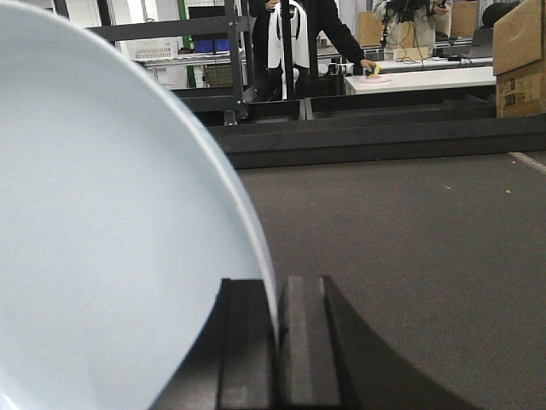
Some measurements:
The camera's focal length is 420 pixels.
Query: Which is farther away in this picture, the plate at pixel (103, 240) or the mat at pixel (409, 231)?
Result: The mat
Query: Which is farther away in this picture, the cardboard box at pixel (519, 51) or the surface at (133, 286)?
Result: The cardboard box at pixel (519, 51)
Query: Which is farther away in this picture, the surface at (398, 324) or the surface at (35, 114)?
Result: The surface at (398, 324)
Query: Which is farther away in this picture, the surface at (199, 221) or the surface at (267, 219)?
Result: The surface at (267, 219)
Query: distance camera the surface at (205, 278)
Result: 14.0cm
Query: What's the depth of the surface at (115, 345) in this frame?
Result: 14.9cm
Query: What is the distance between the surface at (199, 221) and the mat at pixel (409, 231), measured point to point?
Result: 58.7cm
